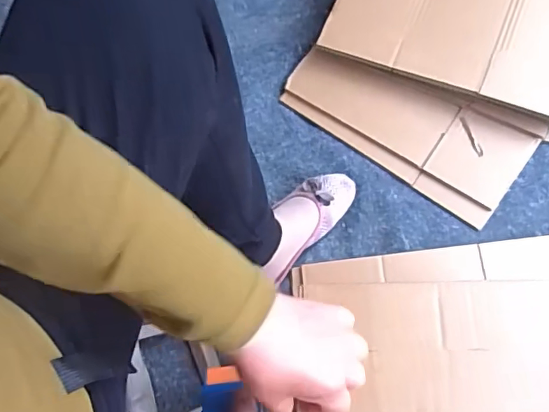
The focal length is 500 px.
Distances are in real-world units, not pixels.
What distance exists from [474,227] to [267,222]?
32.5 cm

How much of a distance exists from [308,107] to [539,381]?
0.553 m

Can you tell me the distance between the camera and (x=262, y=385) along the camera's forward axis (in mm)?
364

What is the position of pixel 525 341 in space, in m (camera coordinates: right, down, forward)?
(0.232, 0.126, 0.430)

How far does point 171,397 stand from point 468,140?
1.913 ft

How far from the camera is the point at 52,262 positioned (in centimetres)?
33.4

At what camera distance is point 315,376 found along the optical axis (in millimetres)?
362

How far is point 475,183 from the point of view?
73.6 centimetres

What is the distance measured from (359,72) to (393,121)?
0.310ft

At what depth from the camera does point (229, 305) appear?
32.9 cm

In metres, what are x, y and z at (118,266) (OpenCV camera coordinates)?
(-0.095, 0.039, 0.322)

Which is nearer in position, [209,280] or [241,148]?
[209,280]

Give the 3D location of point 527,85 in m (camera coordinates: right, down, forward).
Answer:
(0.366, -0.172, 0.702)

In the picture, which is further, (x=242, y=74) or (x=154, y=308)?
(x=242, y=74)

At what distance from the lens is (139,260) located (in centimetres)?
32.4

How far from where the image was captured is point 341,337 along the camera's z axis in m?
0.407

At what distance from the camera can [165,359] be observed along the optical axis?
73.1 centimetres

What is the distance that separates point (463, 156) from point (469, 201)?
0.231 feet

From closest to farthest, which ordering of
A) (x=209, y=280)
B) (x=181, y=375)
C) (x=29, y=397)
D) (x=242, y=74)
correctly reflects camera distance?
(x=29, y=397) → (x=209, y=280) → (x=181, y=375) → (x=242, y=74)

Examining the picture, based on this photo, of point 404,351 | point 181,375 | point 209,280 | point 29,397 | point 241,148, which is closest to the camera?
point 29,397

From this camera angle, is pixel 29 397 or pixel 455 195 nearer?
pixel 29 397

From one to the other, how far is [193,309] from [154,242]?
0.050 m

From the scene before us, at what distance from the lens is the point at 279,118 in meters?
0.838
